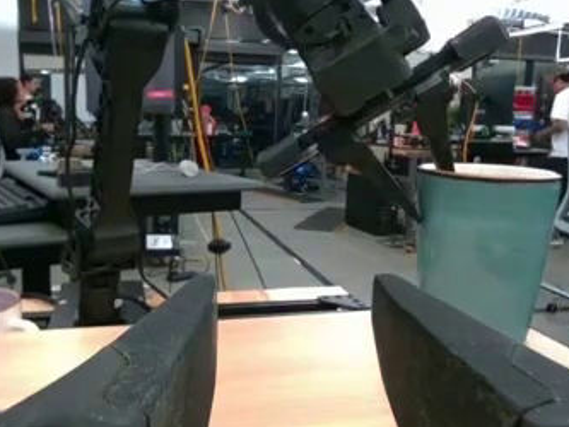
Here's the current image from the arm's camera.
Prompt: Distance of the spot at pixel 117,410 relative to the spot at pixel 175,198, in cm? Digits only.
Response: 110.1

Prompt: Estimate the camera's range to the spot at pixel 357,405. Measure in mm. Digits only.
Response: 312

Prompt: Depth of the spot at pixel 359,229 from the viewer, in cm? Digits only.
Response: 456.9

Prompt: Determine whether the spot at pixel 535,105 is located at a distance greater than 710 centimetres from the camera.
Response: no

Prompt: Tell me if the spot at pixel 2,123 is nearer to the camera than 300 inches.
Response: yes

